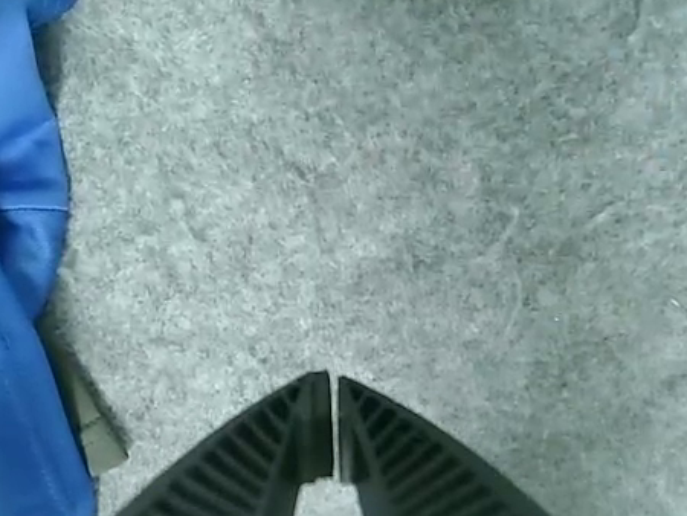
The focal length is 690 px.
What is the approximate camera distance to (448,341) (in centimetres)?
23.8

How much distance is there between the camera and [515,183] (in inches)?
8.90

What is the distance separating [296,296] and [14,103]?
106 millimetres

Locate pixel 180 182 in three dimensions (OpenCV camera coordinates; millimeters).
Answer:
(-54, -25, 234)

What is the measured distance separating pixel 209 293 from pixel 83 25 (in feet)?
0.313

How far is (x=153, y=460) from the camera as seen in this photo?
0.255 meters

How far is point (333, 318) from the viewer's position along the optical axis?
239 millimetres

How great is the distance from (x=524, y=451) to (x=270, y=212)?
124mm

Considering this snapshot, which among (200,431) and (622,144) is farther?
(200,431)

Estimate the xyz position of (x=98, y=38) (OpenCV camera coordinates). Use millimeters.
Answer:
(-78, -70, 227)

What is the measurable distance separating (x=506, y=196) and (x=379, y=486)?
145mm

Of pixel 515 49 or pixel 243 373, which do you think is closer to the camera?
pixel 515 49

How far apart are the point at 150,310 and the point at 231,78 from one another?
0.277ft

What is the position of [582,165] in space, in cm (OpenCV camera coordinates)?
(7.8, -3.0, 22.3)

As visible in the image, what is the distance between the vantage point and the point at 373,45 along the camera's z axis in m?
0.221

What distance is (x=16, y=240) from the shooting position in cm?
22.6

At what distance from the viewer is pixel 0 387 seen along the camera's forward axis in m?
0.214

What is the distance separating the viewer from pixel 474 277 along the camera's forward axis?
0.233 m

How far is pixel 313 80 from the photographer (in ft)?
0.737

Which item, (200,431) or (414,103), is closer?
(414,103)
